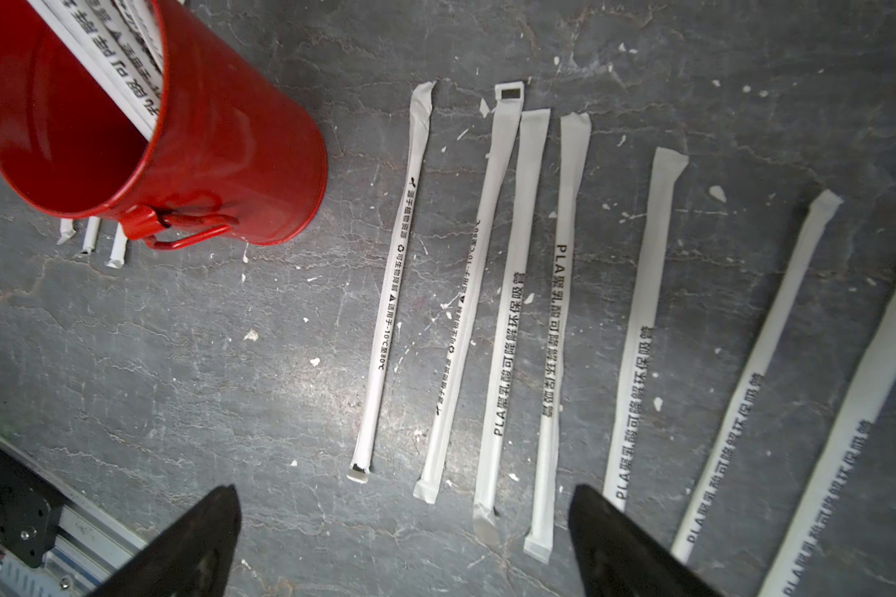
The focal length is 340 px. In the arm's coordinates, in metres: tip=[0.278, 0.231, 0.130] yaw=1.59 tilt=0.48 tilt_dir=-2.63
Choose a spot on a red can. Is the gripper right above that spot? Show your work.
Red can: pixel (228, 173)
Spot straight below the gripper: (456, 386)
Gap right in the image ≈ -0.091 m
Gap up in the image ≈ 0.101 m
Image right, in the arm's axes = (cos(yaw), sin(yaw)) = (cos(1.59), sin(1.59)) = (-0.019, 1.000)
Image up, in the arm's axes = (-sin(yaw), cos(yaw)) = (-1.000, -0.019)
Move = gap right · image right + gap up · image up = -0.091 · (-0.019, 1.000) + 0.101 · (-1.000, -0.019) = (-0.099, -0.093) m
New position = tip + move = (0.278, 0.231) + (-0.099, -0.093) = (0.179, 0.138) m
Length of the move = √((-0.099)² + (-0.093)²) = 0.136 m
Lined up (within 0.02 m)? 0.136 ≥ 0.02, so no
